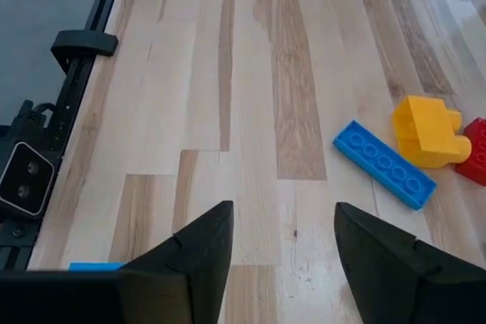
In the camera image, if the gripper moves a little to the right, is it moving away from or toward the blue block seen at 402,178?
toward

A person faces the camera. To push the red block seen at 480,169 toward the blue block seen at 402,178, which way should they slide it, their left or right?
right

